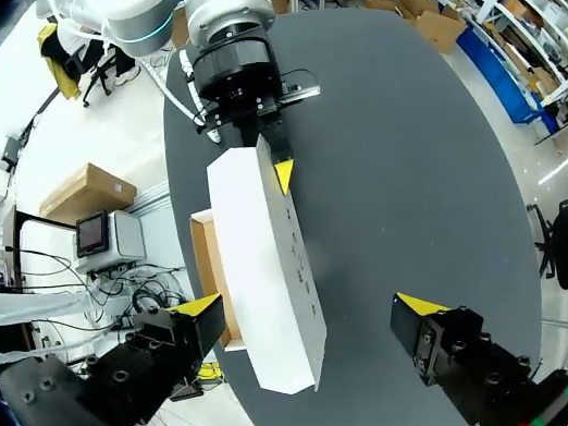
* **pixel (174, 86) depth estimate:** 16.8 inches
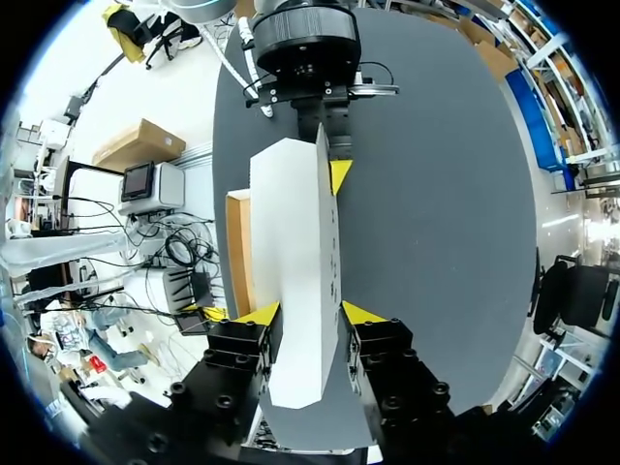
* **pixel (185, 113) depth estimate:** 42.4 inches
